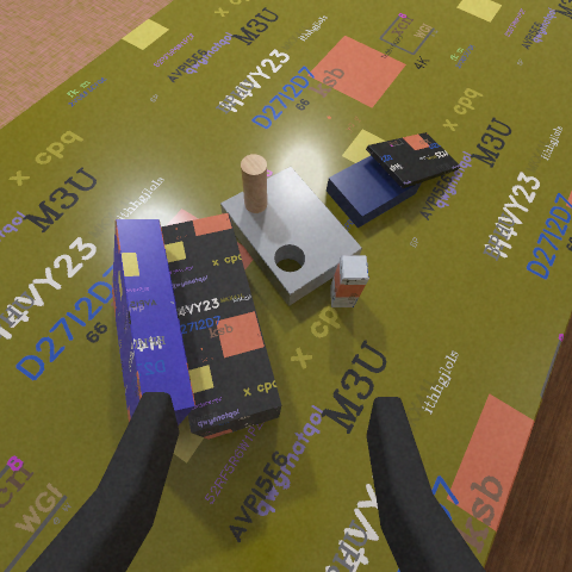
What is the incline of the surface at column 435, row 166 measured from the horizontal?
19 deg
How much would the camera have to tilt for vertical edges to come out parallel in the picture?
66 deg
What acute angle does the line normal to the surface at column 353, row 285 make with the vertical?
90 deg
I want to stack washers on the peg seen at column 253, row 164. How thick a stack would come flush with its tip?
4.6 cm
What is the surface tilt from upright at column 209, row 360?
90 deg
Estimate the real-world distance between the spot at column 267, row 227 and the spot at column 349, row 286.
8.3 cm
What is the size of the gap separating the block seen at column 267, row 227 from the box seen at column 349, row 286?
0.5 cm
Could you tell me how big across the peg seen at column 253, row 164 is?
1.8 cm
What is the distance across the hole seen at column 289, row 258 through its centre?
2.3 cm
